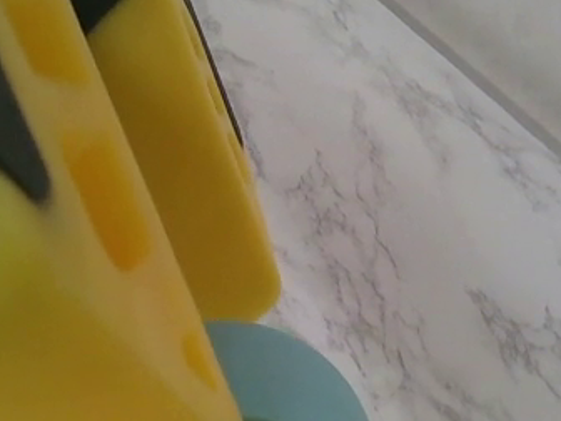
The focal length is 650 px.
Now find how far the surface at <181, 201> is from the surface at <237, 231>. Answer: Roughly 1.1 cm in a straight line.
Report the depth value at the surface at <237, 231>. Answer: Approximately 11.0 cm.
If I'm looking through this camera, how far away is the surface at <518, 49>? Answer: I'd estimate 60.3 cm.
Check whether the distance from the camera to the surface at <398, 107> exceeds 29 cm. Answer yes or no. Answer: yes
